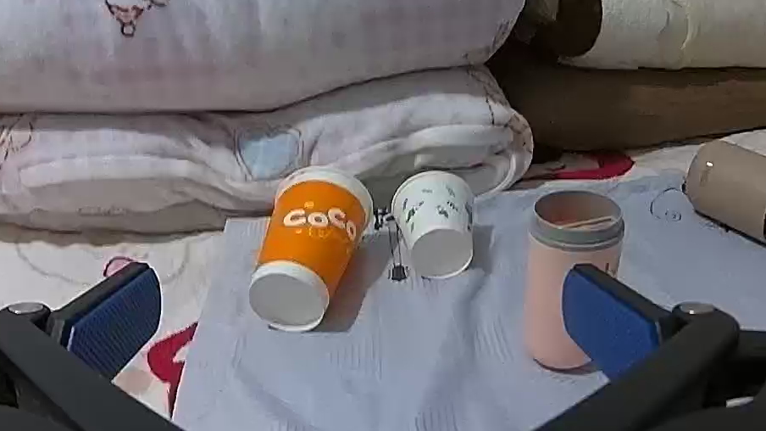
Question: Sharing only one half of the picture, right or left, which half would mostly leave out the beige tumbler?
Answer: left

Question: For a narrow frame that holds only half the photo, right or left, which half should go in so the beige tumbler is excluded?
Answer: left

